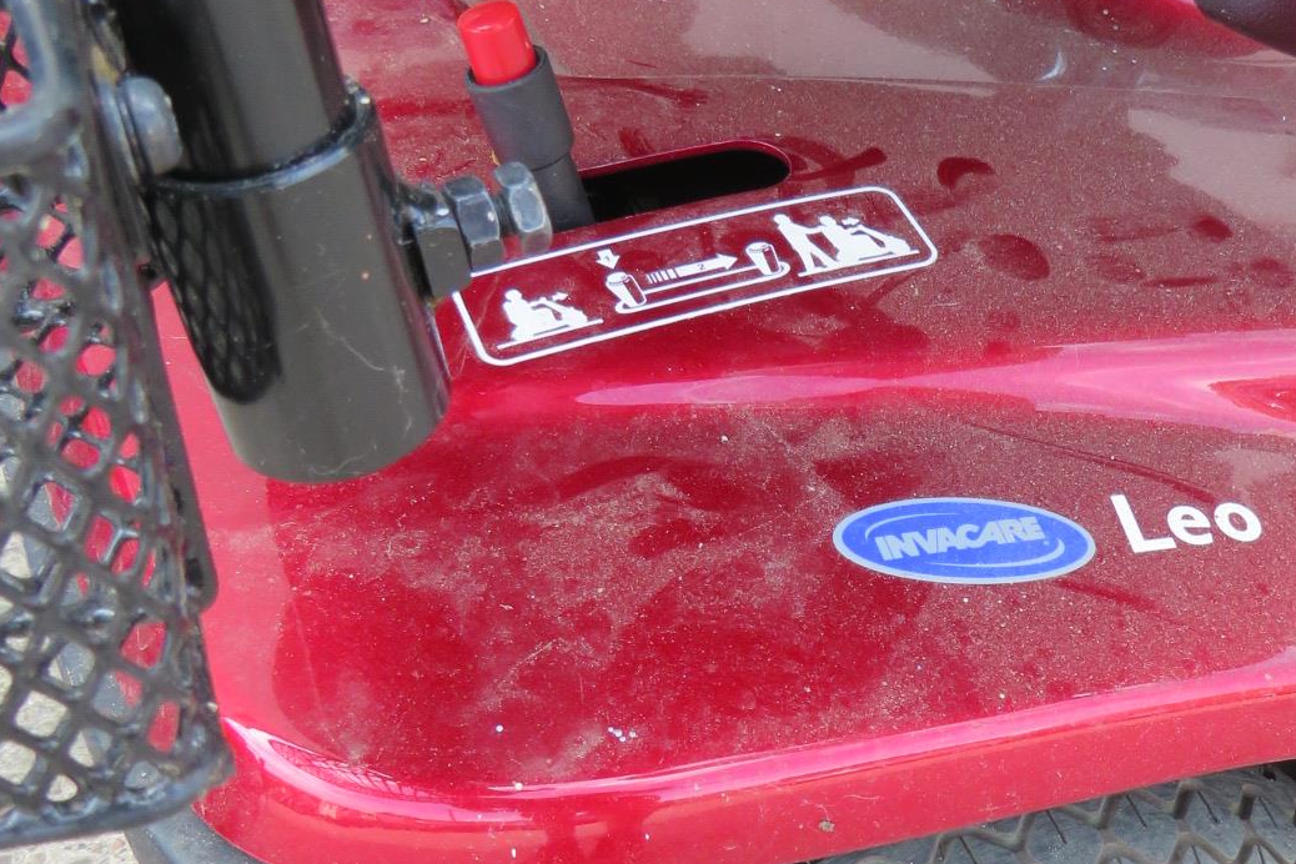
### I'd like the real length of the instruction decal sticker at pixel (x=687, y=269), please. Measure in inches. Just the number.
4.5

